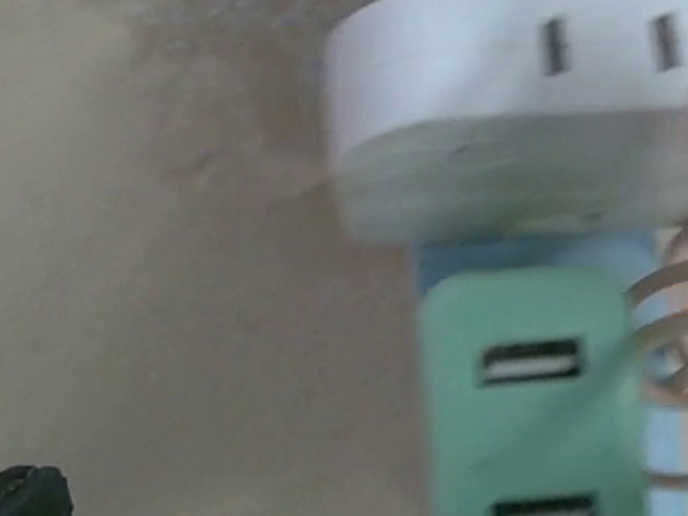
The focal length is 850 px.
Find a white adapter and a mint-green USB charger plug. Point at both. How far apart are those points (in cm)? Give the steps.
White adapter: pixel (499, 109), depth ≈ 9.3 cm
Mint-green USB charger plug: pixel (534, 399), depth ≈ 9.9 cm
Difference in the image plane ≈ 3.3 cm
Depth difference = 9.9 − 9.3 = 0.6 cm
Distance = √(difference in the image plane² + depth difference²) = √(3.3² + 0.6²) = 3.4 cm
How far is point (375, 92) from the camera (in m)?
0.096
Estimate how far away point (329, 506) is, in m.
0.166
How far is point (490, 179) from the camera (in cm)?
11.1
